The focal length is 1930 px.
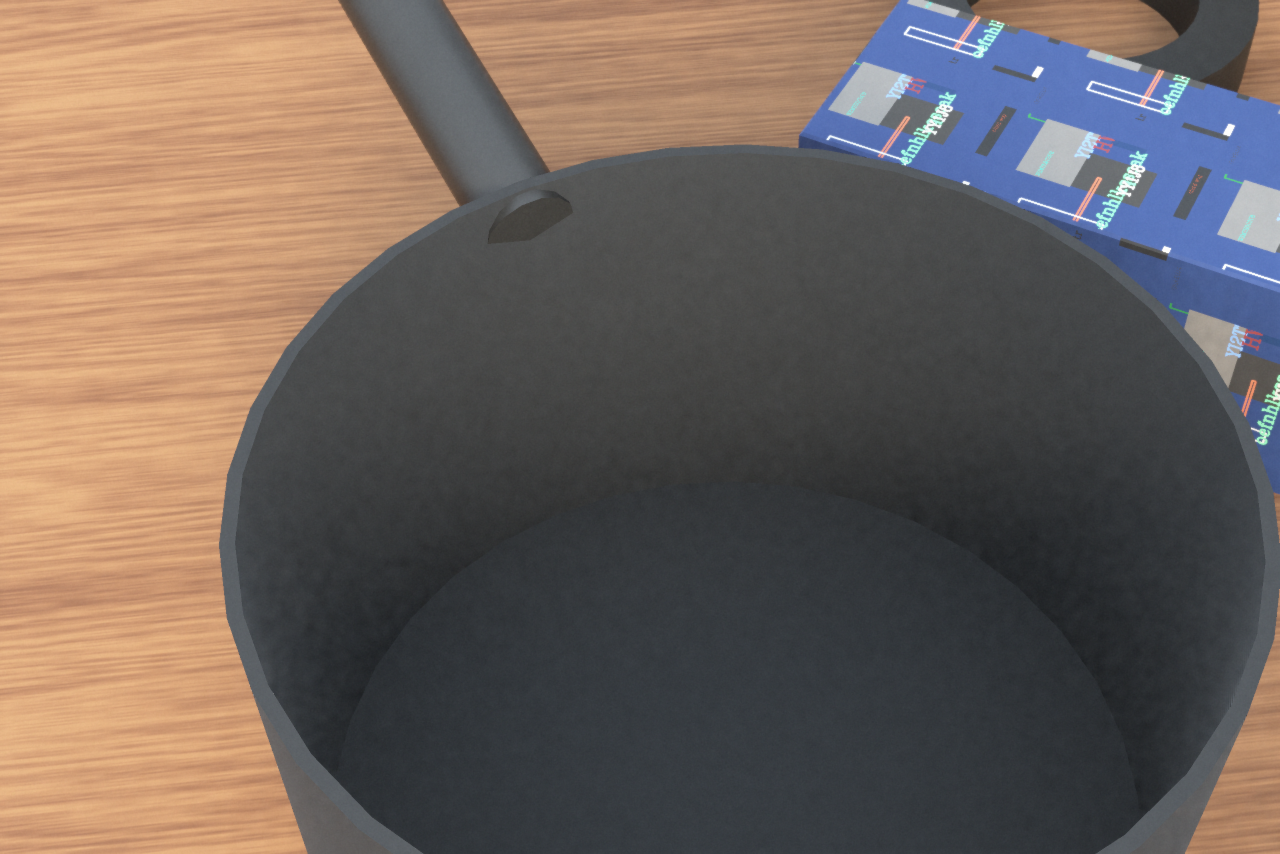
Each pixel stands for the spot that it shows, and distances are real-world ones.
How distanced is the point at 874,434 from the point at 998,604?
0.053 m

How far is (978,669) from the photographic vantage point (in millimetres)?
473

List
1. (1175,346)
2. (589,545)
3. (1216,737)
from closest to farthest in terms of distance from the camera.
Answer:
(1216,737)
(1175,346)
(589,545)

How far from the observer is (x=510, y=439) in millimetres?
478

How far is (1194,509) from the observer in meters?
0.401

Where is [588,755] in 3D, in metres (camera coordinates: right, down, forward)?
(-0.012, 0.078, 0.459)

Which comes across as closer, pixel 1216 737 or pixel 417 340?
pixel 1216 737

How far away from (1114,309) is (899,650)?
0.111 meters

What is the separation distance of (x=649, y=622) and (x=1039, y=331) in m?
0.123

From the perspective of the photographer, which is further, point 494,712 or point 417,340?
point 494,712

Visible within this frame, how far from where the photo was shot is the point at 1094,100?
0.516 m

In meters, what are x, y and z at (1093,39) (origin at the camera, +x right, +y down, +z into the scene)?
(0.152, -0.130, 0.646)

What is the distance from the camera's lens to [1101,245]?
48.5 cm

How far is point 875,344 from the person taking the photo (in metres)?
0.468

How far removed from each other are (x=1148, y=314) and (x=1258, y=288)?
3.29 inches

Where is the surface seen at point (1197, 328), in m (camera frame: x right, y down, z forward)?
(0.141, -0.025, 0.488)

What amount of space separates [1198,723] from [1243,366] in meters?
0.127

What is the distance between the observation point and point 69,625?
49.1cm

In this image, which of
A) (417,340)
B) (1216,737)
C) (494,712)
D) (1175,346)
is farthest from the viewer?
(494,712)

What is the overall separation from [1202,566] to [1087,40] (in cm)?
29.6

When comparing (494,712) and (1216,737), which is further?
(494,712)

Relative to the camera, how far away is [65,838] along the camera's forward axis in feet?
1.478

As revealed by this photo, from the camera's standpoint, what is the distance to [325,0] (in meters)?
0.668
